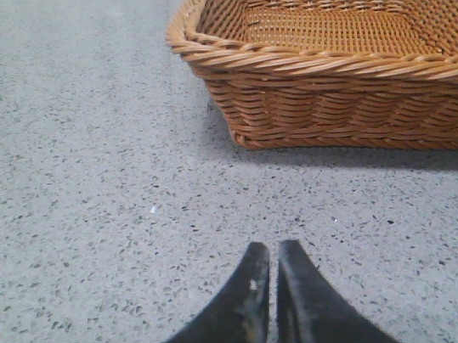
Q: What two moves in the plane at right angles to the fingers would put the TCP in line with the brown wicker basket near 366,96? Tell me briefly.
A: You'd go 4.6 centimetres to the right and 3.6 centimetres up.
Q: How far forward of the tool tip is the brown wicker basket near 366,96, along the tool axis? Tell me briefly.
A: 9.9 centimetres ahead.
